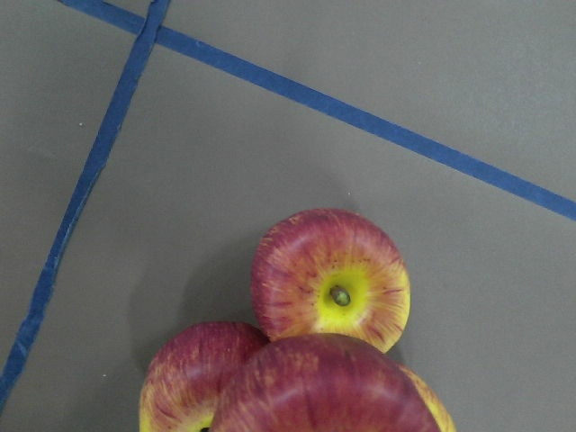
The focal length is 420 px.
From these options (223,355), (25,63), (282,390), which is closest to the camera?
(282,390)

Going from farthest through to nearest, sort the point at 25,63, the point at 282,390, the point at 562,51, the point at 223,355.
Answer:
the point at 562,51 > the point at 25,63 > the point at 223,355 > the point at 282,390

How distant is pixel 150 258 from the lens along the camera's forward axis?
0.224 metres

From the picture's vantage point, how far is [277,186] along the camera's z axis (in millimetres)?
229

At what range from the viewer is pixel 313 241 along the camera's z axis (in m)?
0.171

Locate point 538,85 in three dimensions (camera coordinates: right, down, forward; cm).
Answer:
(14.3, -7.5, 23.8)

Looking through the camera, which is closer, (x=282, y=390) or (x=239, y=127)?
(x=282, y=390)

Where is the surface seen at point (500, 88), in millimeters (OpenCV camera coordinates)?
(121, -73, 236)

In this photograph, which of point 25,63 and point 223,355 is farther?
point 25,63

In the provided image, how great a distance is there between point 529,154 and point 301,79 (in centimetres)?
13.7

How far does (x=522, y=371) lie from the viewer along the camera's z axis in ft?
0.793

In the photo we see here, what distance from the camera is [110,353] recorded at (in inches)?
8.81

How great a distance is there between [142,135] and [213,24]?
0.232 feet

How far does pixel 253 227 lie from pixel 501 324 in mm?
153

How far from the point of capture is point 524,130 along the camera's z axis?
0.238 meters

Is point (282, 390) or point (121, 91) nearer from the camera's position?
point (282, 390)

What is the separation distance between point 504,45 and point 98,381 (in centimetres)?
29.1

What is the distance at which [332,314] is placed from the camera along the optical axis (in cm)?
17.1

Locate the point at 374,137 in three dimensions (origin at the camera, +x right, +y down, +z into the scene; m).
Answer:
(0.048, -0.045, 0.232)

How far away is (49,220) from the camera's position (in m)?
0.220

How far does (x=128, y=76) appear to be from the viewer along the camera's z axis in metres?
0.221

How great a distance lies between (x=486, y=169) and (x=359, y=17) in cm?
11.1

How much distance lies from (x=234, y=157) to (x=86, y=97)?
0.083 m
